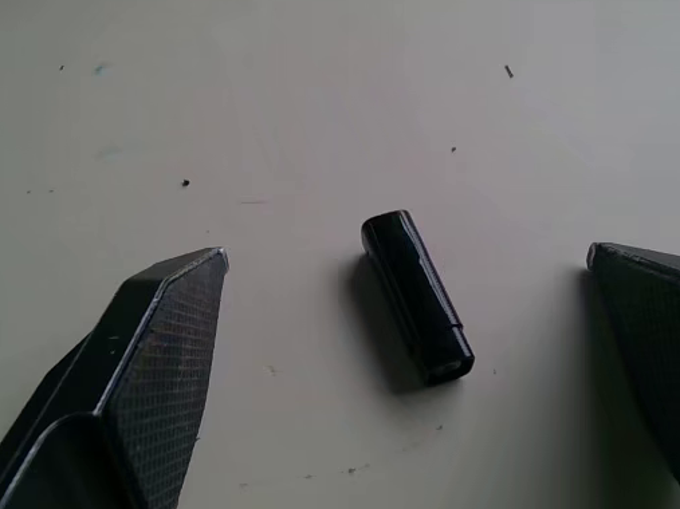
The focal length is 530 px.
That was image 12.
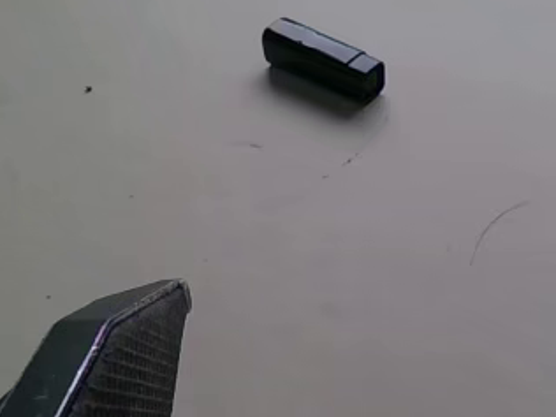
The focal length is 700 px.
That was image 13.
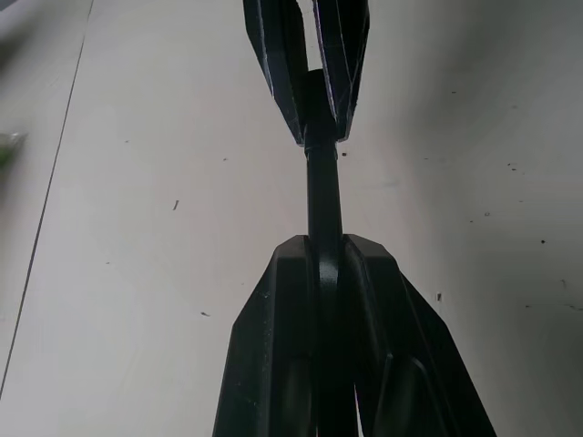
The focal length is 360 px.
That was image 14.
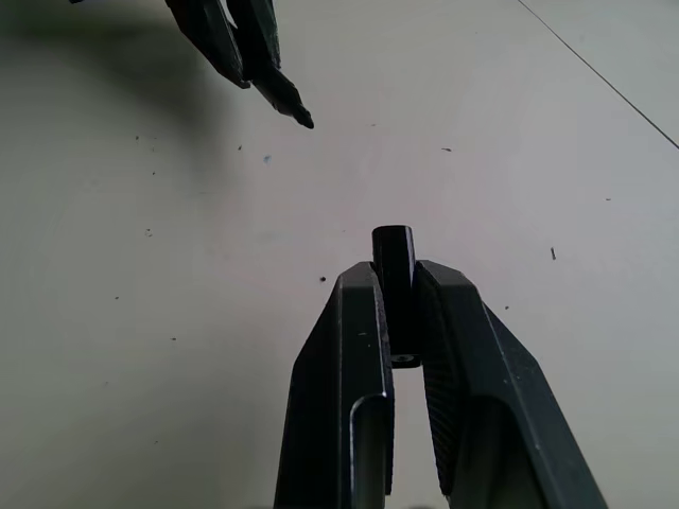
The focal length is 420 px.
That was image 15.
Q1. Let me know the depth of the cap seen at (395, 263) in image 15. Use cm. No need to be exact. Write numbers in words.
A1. nine centimetres

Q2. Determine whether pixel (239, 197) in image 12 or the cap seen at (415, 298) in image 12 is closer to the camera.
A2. the cap seen at (415, 298) in image 12

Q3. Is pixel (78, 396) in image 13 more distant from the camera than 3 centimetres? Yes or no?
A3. yes

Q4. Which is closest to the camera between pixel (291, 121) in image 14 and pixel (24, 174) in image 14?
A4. pixel (291, 121) in image 14

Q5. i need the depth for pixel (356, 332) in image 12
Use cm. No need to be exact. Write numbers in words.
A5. ten centimetres

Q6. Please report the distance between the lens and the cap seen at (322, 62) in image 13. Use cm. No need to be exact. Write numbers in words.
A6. seventeen centimetres

